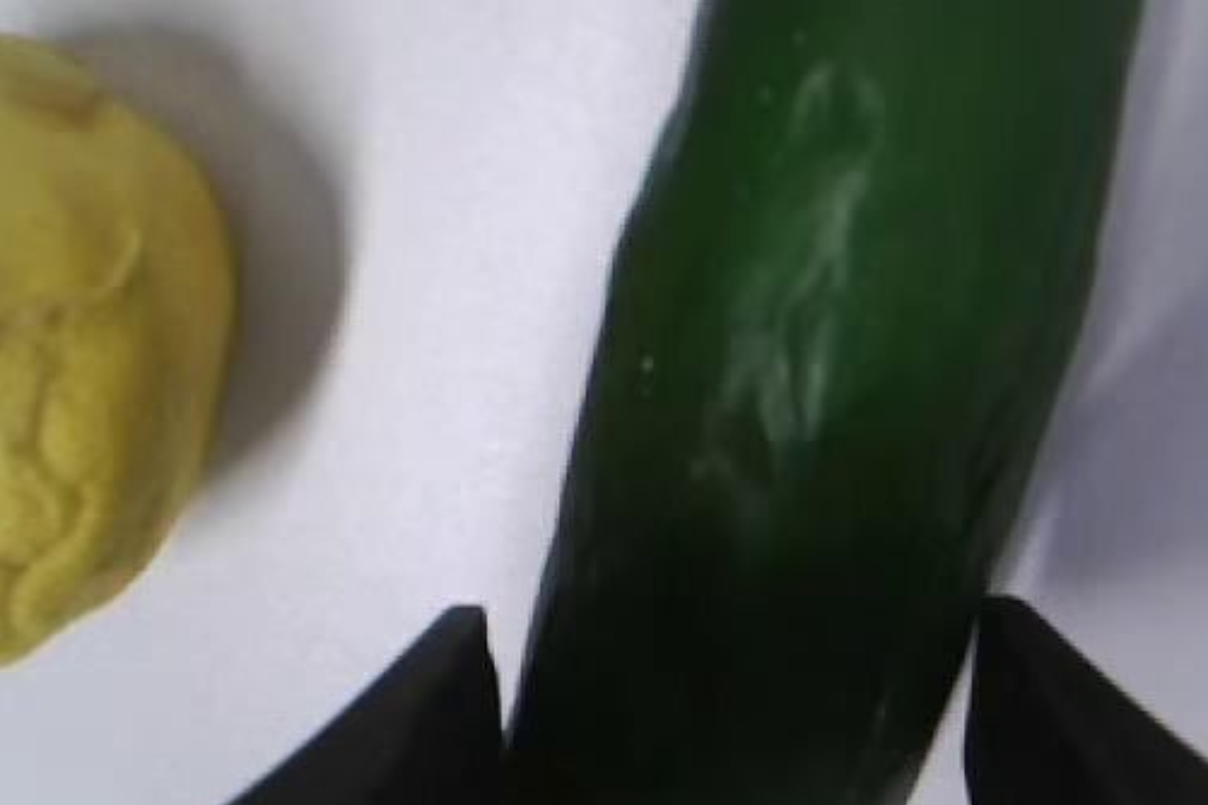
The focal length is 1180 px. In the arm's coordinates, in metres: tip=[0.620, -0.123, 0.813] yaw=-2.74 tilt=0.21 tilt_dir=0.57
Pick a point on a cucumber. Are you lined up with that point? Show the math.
Cucumber: pixel (852, 430)
Going straight down, the gripper lands at: (724, 683)
Offset right in the image: about 0.013 m
Offset up in the image: about 0.035 m
Image right, in the arm's axes = (cos(yaw), sin(yaw)) = (cos(-2.74), sin(-2.74)) = (-0.920, -0.391)
Image up, in the arm's axes = (-sin(yaw), cos(yaw)) = (0.391, -0.920)
Move = offset right * image right + offset up * image up = 0.013 * (-0.920, -0.391) + 0.035 * (0.391, -0.920) = (0.002, -0.037) m
Goal = tip + move = (0.620, -0.123) + (0.002, -0.037) = (0.622, -0.160) m
Distance to move = sqrt(0.002^2 + (-0.037)^2) = 0.037 m
Lined up (within 0.02 m)? 0.037 >= 0.02, so no
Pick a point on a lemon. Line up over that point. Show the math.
Lemon: pixel (56, 357)
Going straight down, the gripper lands at: (724, 683)
Offset right in the image: about -0.062 m
Offset up in the image: about 0.033 m
Image right, in the arm's axes = (cos(yaw), sin(yaw)) = (cos(-2.74), sin(-2.74)) = (-0.920, -0.391)
Image up, in the arm's axes = (-sin(yaw), cos(yaw)) = (0.391, -0.920)
Move = offset right * image right + offset up * image up = -0.062 * (-0.920, -0.391) + 0.033 * (0.391, -0.920) = (0.070, -0.006) m
Goal = tip + move = (0.620, -0.123) + (0.070, -0.006) = (0.690, -0.129) m
Distance to move = sqrt(0.070^2 + (-0.006)^2) = 0.070 m
Lined up before the move (within 0.02 m)? 0.070 >= 0.02, so no
